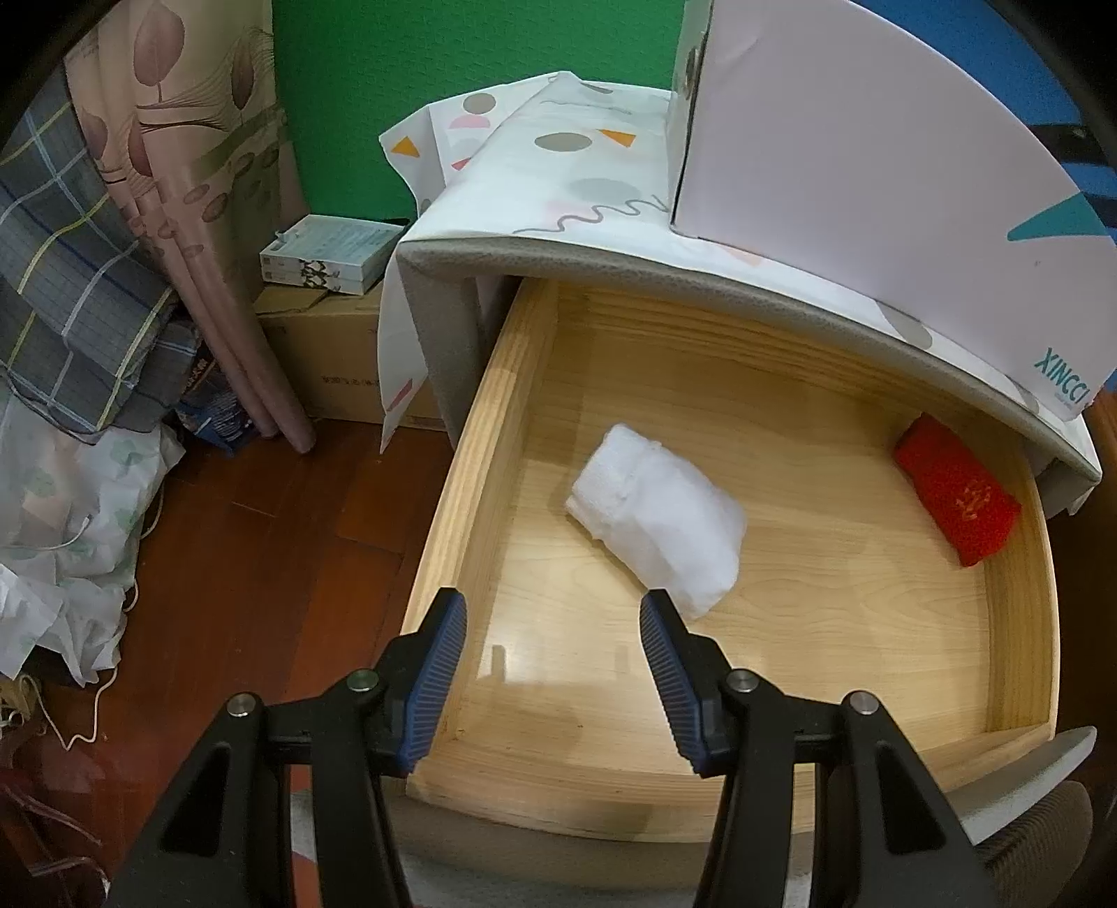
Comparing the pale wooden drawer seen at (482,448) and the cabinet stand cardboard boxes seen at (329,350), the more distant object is the cabinet stand cardboard boxes.
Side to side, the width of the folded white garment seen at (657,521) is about 5.8 centimeters.
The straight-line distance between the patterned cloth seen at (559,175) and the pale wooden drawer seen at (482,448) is 12.7 centimeters.
